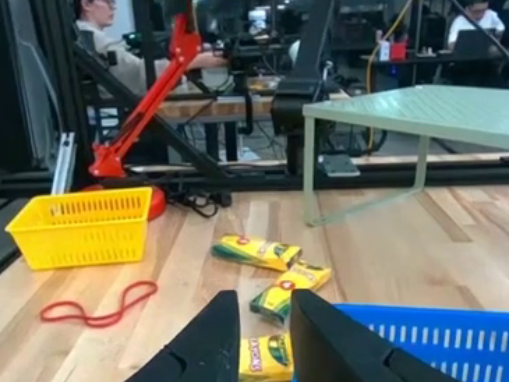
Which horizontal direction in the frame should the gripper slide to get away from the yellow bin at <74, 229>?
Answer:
right
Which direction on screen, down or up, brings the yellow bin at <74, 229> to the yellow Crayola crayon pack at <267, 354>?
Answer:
down
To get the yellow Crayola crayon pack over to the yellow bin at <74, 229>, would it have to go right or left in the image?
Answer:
left
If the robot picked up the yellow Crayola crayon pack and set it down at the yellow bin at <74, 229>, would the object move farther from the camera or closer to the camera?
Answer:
farther
